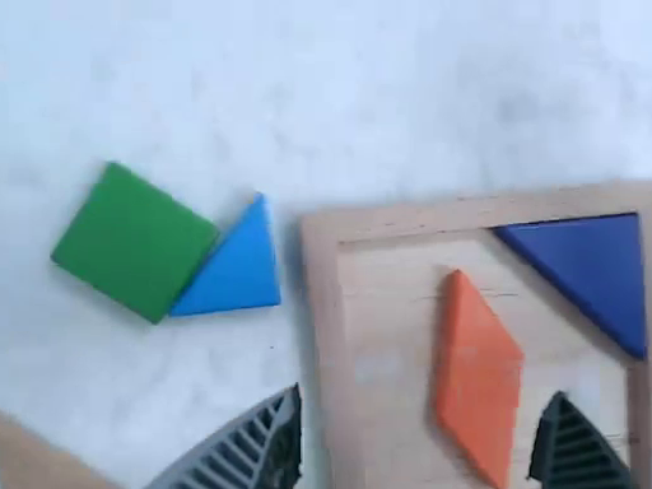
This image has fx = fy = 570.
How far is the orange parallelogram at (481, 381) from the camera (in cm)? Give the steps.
Actual span: about 3.0 cm
Endpoints: (432, 377), (521, 385)
Apparent span = sqrt((521 - 432)^2 + (385 - 377)^2) = 89 px
Depth = focal length * actual span / apparent span = 570 * 3.0 / 89 = 19.2 cm
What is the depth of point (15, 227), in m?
0.17
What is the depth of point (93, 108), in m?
0.17
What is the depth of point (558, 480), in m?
0.10
